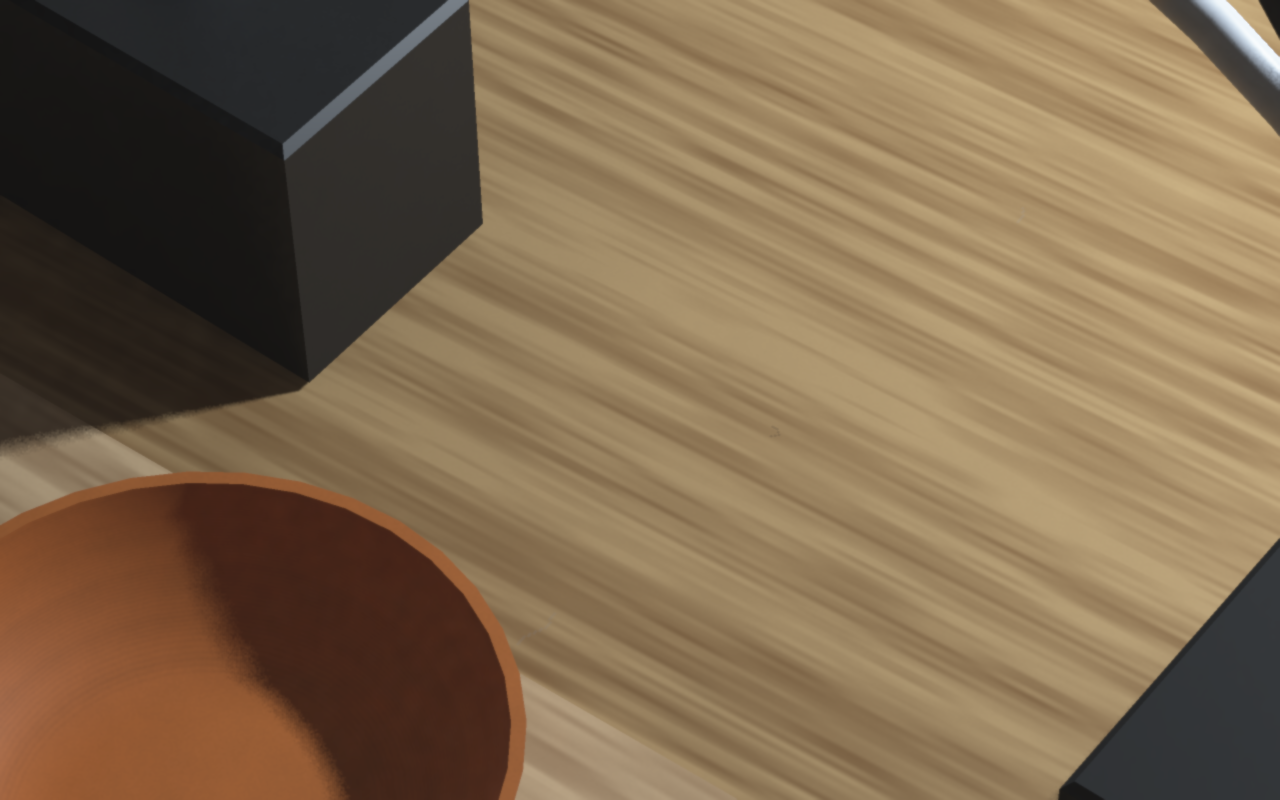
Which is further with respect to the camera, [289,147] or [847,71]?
[847,71]

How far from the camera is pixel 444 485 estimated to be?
911 mm

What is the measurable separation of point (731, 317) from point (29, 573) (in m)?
0.170

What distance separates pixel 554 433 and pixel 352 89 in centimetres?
8.9

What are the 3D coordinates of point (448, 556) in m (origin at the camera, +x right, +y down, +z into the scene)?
(-0.040, 0.033, 0.899)

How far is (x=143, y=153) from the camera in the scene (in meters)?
0.912

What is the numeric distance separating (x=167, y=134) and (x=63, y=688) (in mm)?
119

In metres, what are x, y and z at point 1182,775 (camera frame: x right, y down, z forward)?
(0.103, 0.071, 0.817)

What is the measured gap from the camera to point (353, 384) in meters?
0.930

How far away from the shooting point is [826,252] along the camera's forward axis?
0.953m

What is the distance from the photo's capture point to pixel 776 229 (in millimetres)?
958

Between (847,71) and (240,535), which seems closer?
(240,535)

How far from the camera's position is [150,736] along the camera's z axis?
86.4 cm

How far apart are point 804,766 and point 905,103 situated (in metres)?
0.188

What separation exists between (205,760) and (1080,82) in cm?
26.9

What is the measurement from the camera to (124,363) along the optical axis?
93.5 centimetres

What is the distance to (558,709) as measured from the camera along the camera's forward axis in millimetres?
872

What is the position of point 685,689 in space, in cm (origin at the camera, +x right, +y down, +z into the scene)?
(0.9, 5.9, 87.5)

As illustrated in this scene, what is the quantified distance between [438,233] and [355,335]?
3.0 cm

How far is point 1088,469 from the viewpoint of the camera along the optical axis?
2.991 ft
